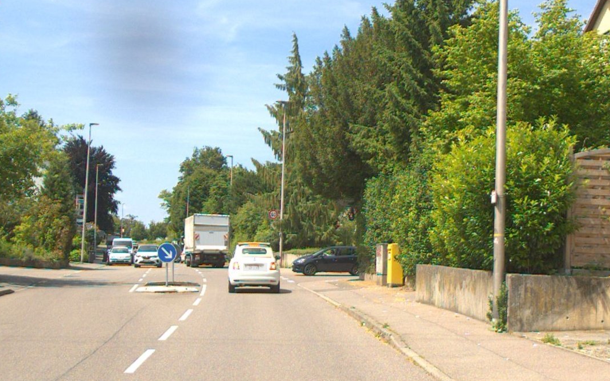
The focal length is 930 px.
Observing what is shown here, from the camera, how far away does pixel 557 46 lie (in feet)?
64.7

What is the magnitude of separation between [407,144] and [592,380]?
65.8 ft

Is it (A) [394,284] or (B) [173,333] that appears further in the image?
(A) [394,284]

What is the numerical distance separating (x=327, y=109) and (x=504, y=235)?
19460 mm

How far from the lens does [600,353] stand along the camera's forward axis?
11.7 m

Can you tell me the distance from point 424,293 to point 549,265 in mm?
6617

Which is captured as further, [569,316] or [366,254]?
[366,254]

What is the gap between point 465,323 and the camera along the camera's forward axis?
1586 cm

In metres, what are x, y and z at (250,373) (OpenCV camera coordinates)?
(-0.64, 2.03, 10.68)

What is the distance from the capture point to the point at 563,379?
31.6 feet

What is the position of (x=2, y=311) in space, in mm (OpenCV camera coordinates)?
(-6522, 2498, 19862)

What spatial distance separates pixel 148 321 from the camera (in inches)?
695

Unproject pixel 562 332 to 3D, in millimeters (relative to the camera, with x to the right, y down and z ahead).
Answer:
(4042, 2132, 14432)

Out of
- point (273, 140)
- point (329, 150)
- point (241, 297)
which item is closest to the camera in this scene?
point (241, 297)

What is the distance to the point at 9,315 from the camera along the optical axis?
19.1 metres

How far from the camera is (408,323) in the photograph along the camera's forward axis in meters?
16.0

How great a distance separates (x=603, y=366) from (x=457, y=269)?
823cm

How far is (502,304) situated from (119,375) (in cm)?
691

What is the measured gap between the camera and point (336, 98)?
109ft

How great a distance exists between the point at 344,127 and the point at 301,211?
1134 inches

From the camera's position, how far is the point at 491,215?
51.5 feet

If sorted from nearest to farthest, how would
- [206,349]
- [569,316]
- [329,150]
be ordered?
[206,349] < [569,316] < [329,150]
